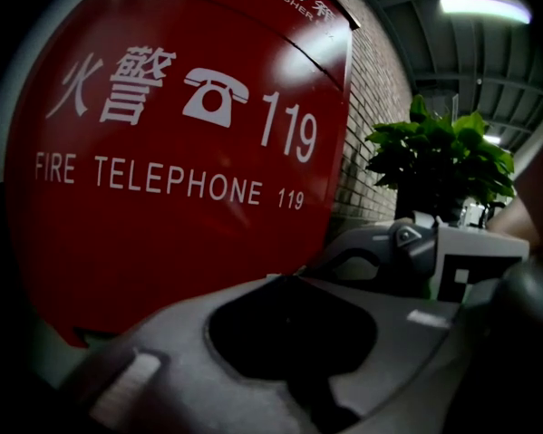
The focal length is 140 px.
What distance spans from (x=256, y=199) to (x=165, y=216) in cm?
6.9

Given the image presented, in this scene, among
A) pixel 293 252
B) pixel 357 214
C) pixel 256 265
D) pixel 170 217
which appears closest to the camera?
pixel 170 217

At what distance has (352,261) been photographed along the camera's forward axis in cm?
14.5

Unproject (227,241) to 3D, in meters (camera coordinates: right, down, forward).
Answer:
(-0.036, 0.020, 0.110)

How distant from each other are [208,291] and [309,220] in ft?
0.44

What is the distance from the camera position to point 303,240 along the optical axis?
0.16m

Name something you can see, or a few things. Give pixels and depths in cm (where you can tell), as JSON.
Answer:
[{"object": "brick wall", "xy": [372, 98], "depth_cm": 47.2}, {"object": "leafy potted plant", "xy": [439, 156]}, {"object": "red fire extinguisher box", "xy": [168, 161], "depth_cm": 7.2}]

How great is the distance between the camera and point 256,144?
0.321ft

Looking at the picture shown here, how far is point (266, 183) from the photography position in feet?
0.37

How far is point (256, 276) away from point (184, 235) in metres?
0.08

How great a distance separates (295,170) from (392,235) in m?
0.10

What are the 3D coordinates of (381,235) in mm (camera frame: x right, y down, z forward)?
(96, 17, 100)

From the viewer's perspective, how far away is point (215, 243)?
105 millimetres

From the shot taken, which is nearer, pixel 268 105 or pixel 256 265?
pixel 268 105

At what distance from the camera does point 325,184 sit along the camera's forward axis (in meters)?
0.15

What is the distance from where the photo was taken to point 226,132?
84mm

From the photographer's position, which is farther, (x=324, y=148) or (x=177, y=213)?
(x=324, y=148)

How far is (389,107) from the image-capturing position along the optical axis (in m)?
0.61
